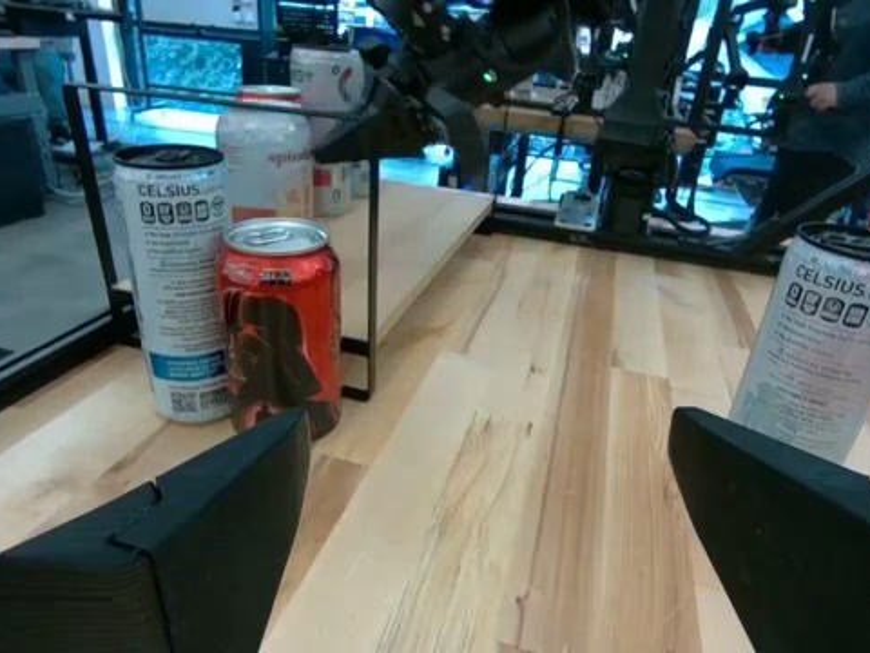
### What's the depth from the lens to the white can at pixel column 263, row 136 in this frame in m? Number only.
0.362

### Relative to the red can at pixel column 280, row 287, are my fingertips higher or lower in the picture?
lower

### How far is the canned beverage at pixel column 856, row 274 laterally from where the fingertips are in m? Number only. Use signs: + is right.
0.171

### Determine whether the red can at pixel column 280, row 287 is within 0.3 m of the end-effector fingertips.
yes

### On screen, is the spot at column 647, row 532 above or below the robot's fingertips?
below

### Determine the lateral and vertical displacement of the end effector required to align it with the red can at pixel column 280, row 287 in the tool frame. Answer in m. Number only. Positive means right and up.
-0.089, -0.023

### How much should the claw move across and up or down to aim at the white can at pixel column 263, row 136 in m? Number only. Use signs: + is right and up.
-0.118, 0.046

